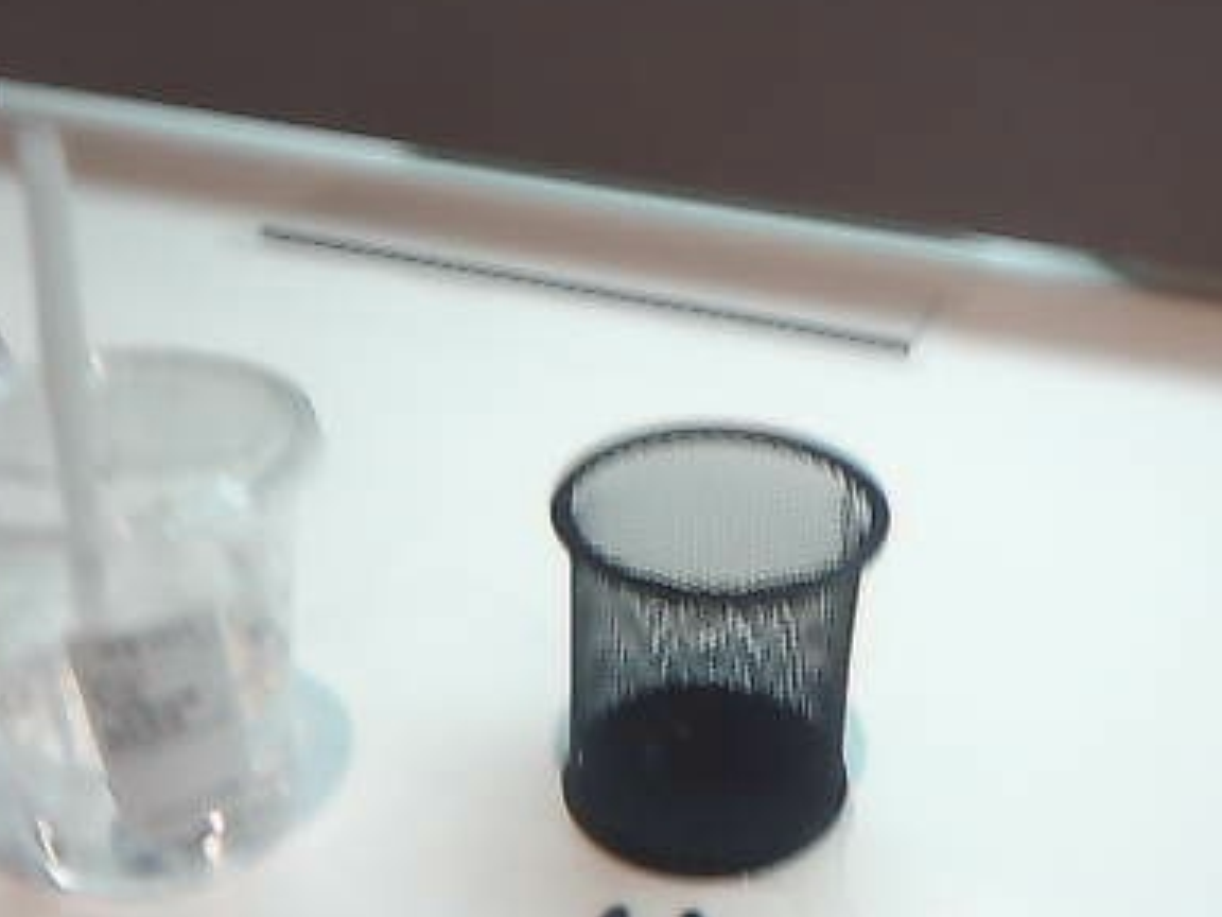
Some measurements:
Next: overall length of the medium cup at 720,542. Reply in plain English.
My estimate is 120 millimeters.
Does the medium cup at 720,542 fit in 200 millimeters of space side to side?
Yes
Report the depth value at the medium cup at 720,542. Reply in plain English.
Depth: 411 millimeters.
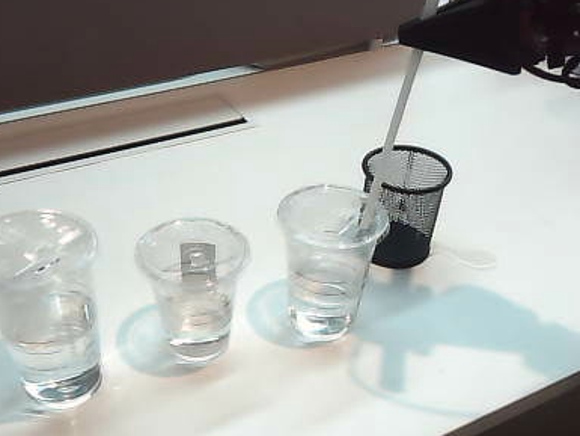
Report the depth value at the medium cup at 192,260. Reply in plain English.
Depth: 578 millimeters.
